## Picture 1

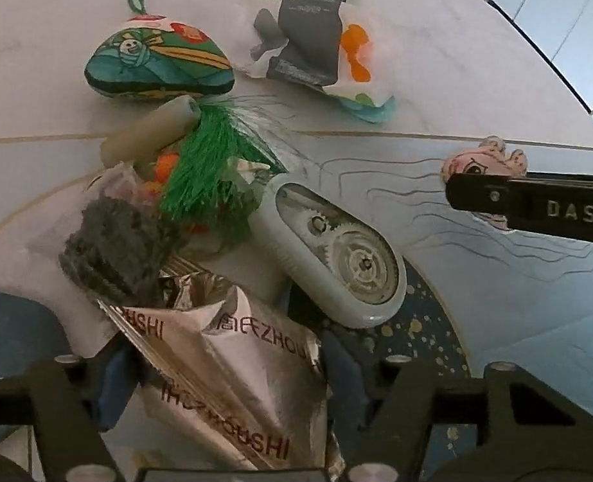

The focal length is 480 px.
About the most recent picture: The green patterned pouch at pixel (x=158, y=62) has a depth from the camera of 0.223 meters.
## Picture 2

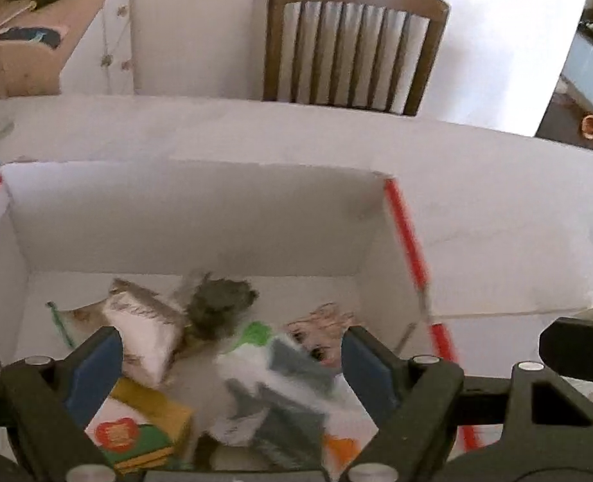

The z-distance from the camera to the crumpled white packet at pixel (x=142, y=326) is 0.281 meters.
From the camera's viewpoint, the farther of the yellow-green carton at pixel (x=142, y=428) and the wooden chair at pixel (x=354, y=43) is the wooden chair.
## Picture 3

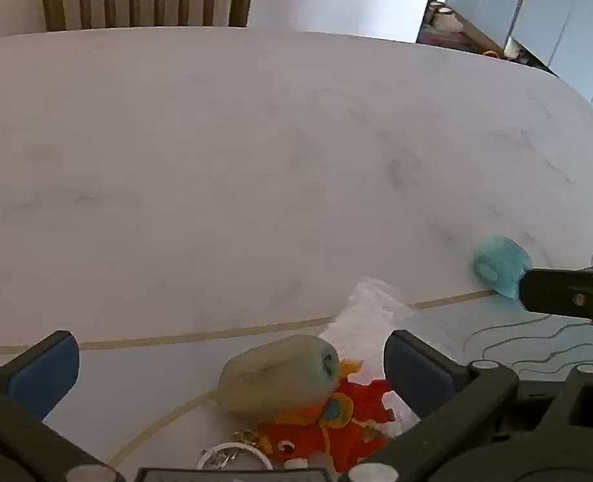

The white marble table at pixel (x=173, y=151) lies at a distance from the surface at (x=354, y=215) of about 0.109 meters.
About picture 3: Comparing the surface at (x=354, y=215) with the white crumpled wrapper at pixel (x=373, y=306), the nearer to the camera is the white crumpled wrapper at pixel (x=373, y=306).
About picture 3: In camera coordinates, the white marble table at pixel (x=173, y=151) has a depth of 0.269 meters.
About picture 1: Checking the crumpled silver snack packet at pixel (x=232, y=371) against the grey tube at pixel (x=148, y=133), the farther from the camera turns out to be the grey tube.
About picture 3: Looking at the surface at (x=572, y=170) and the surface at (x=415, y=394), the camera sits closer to the surface at (x=415, y=394).
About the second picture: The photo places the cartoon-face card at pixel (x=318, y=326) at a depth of 0.323 meters.
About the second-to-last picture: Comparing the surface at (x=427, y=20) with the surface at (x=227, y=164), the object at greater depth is the surface at (x=427, y=20).
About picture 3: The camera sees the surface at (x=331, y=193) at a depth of 0.269 meters.
